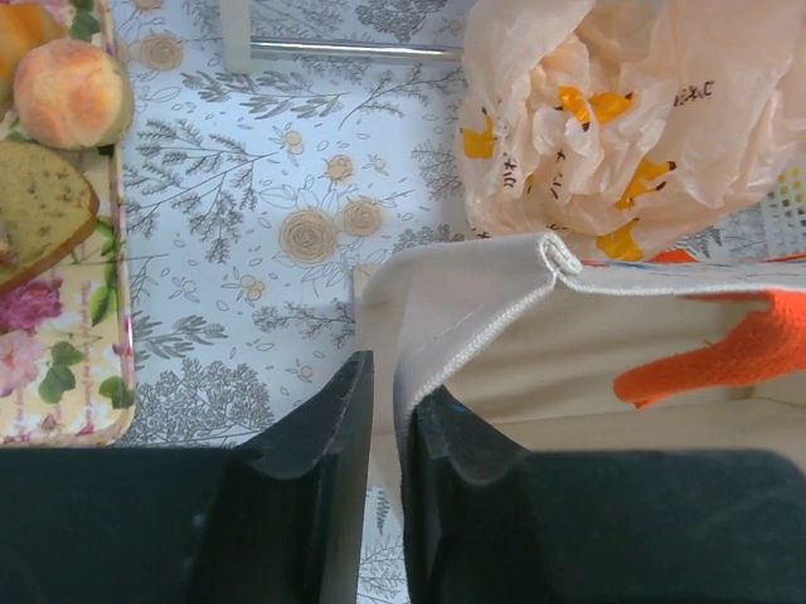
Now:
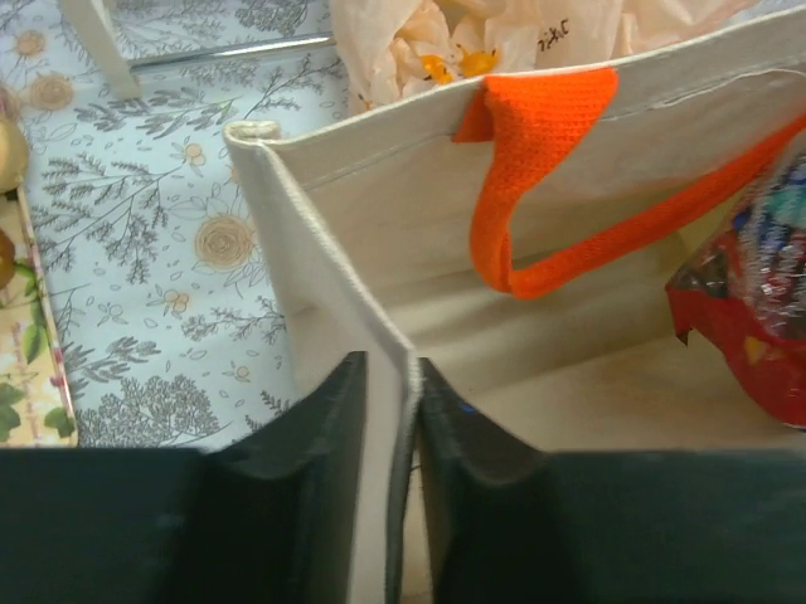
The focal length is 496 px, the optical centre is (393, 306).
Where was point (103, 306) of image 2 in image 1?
[178, 280]
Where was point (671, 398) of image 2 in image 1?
hidden
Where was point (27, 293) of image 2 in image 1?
[103, 253]
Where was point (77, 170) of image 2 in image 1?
[174, 136]
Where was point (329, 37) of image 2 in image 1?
[444, 51]
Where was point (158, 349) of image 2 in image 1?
[225, 333]
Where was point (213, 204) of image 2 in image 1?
[304, 196]
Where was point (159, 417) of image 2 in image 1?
[215, 403]
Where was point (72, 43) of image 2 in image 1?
[190, 6]
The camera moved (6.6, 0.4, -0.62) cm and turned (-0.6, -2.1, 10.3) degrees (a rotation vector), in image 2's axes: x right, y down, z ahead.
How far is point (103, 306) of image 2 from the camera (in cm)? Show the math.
In image 1: (178, 280)
Lens distortion: small
Corrected for the turn = (178, 280) rotated by (0.6, 2.1, -10.3) degrees = (198, 312)
Disparity in x = 198 − 103 = 95 px
Pixels from centre = 198 − 393 = -195 px
Depth = (focal length × move right − pixels from centre × move ahead) / disparity = (496 × 6.6 − (-195) × (-0.62)) / 95 = (3273.6 − 120.9) / 95 = 3152.7 / 95 = 33.2 cm
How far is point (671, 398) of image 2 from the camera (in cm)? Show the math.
In image 1: hidden, so can't triangulate
Depth by eye ≈ 32.0 cm
